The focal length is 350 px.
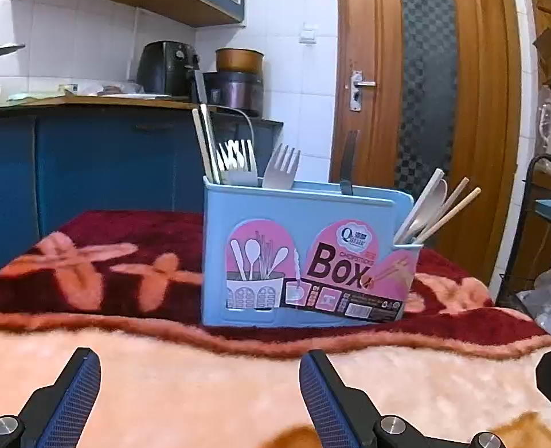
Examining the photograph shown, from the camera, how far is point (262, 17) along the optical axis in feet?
5.195

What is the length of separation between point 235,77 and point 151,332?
1.426 metres

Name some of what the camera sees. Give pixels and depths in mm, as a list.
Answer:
- blanket-covered table (187,401): 174 mm
- light blue utensil box (302,263): 261 mm
- wooden door (429,86): 1350 mm

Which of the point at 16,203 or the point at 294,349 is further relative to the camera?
the point at 16,203

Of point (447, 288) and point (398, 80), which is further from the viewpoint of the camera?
point (398, 80)

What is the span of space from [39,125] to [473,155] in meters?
1.546

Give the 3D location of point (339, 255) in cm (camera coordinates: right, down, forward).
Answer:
(4.9, 2.3, 26.7)

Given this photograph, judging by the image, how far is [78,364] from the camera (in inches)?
3.46

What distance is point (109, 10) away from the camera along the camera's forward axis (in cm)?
117.5

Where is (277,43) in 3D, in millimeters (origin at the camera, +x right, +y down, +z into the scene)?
(45, -886, 1595)

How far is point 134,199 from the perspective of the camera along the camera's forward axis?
902mm

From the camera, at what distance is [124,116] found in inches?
31.63

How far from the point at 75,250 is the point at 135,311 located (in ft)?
0.485

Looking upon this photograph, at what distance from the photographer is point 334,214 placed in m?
0.257

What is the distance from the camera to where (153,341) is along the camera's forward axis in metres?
0.222

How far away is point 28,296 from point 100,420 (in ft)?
0.541

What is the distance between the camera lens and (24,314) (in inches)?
8.72

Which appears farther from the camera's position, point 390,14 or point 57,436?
point 390,14
